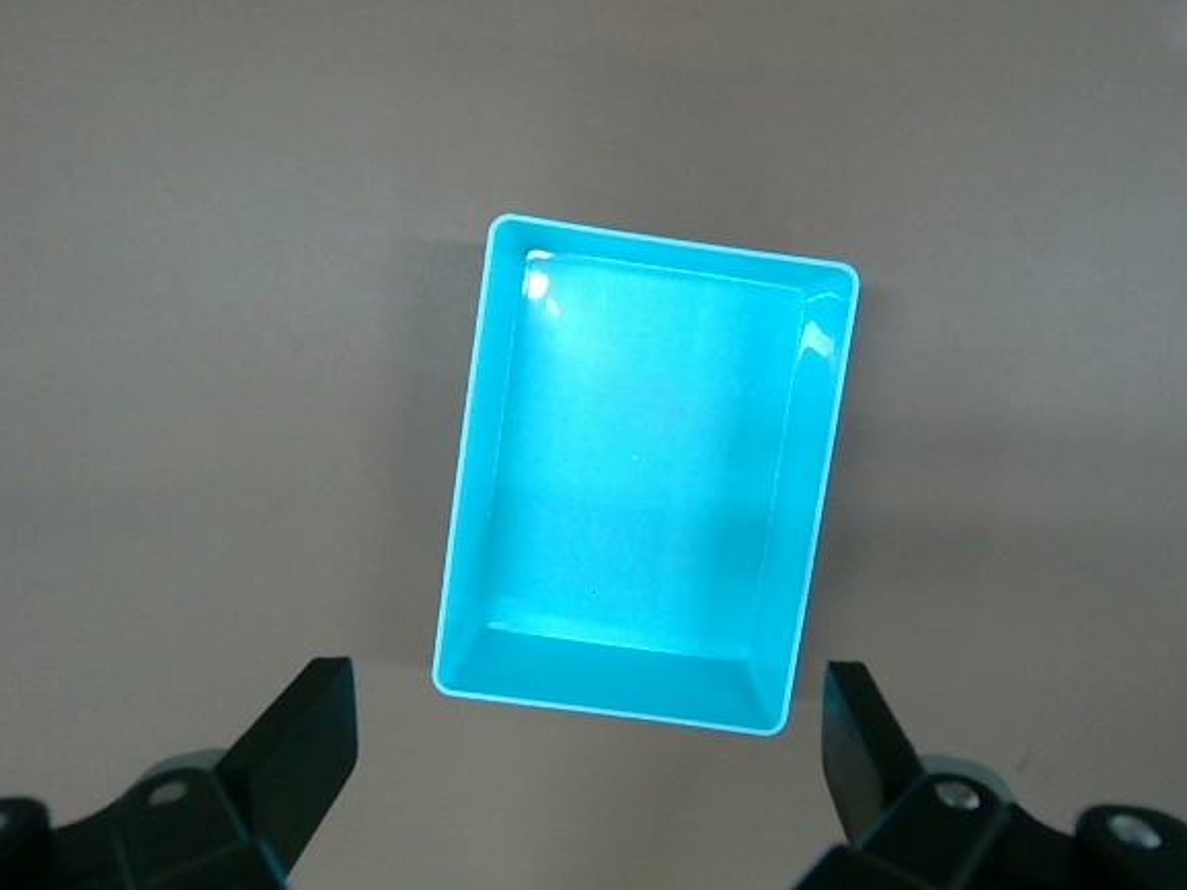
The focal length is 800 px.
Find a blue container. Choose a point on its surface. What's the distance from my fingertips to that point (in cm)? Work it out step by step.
Where the fingertips would meet: pixel (589, 706), depth ≈ 16.4 cm
Blue container: pixel (658, 377), depth ≈ 62.0 cm
Forward = object depth − fingertip depth = 62.0 − 16.4 = 45.6 cm
Right of the fingertips ≈ 2.5 cm
Down from the fingertips ≈ -8.4 cm
Distance = √(forward² + right² + down²) = √(45.6² + 2.5² + (-8.4)²) = 46.4 cm
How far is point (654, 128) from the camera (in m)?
0.605
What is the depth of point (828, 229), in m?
0.615
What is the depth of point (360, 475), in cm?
62.0
